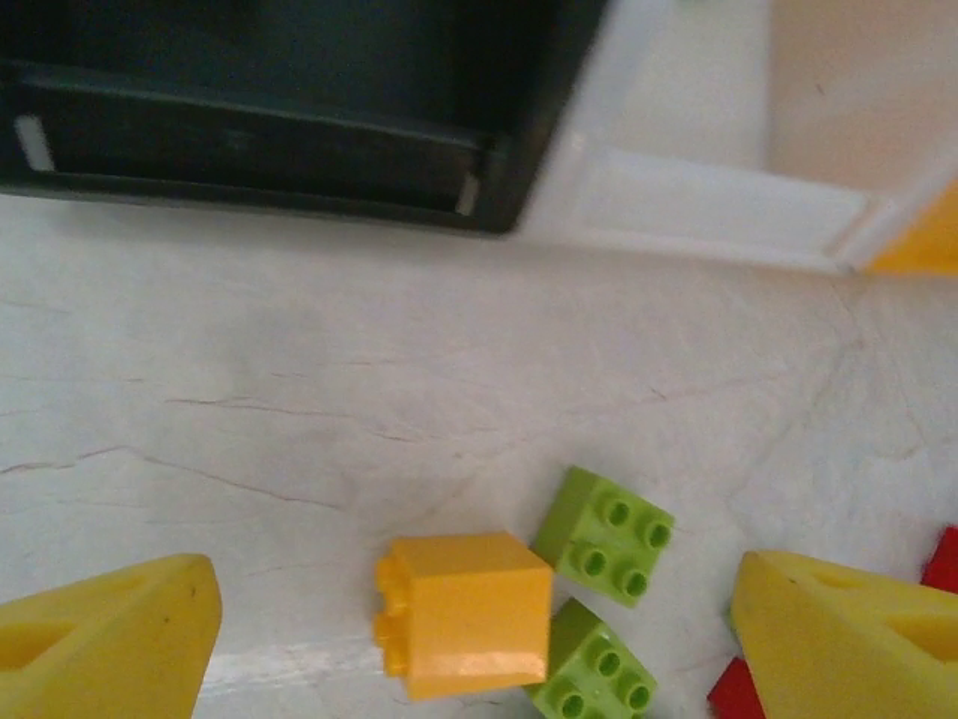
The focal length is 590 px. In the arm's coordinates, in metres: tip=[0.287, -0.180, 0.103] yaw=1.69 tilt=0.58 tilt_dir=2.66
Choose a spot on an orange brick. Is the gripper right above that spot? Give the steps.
Orange brick: at (457, 611)
Where the gripper would land: (370, 486)
Gap right in the picture ≈ 0.016 m
Gap up in the picture ≈ -0.027 m
Picture right, in the arm's axes = (cos(yaw), sin(yaw)) = (cos(1.69), sin(1.69)) = (-0.119, 0.993)
Picture up, in the arm's axes = (-sin(yaw), cos(yaw)) = (-0.993, -0.119)
Move = gap right · picture right + gap up · picture up = 0.016 · (-0.119, 0.993) + (-0.027) · (-0.993, -0.119) = (0.025, 0.019) m
Target = tip + move = (0.287, -0.180) + (0.025, 0.019) = (0.312, -0.161) m
Distance to move = √(0.025² + 0.019²) = 0.031 m
Lined up (within 0.02 m)? 0.031 ≥ 0.02, so no
